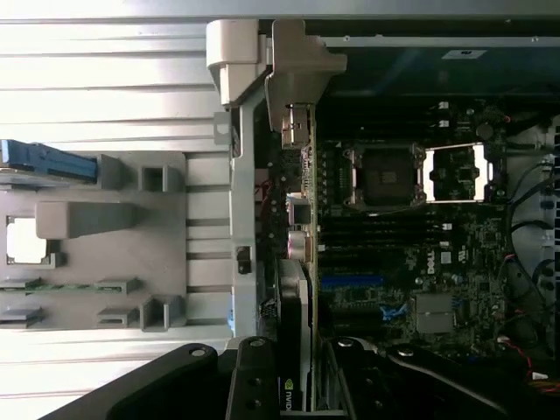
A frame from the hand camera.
Query: how about point [200, 307], is it farther than 50 cm from the camera
Yes or no?
Result: no
Query: Distance from camera: which is greater, the gpu at [294, 305] or point [52, 178]? Reply in plain English.
Result: When the gpu at [294, 305] and point [52, 178] are compared by camera distance, the farther is point [52, 178].
Query: How far is point [52, 178] to the gpu at [294, 305] (centimetres)? Reply in plain English.
Result: Measured in 3D, the distance from point [52, 178] to the gpu at [294, 305] is 29.9 cm.
Query: What's the length of the vector from point [200, 307] to point [27, 292] (centimetres)? Reply in plain English.
Result: The vector from point [200, 307] to point [27, 292] has a length of 19.0 cm.
Query: Estimate how far from the lens point [394, 279] is. I need it in centimetres. Reply in plain English.
Result: Point [394, 279] is at a depth of 40.0 cm.
Query: Quick one: depth of point [105, 16] (centimetres)? Reply in plain English.
Result: In this image, the depth of point [105, 16] is roughly 40.4 cm.
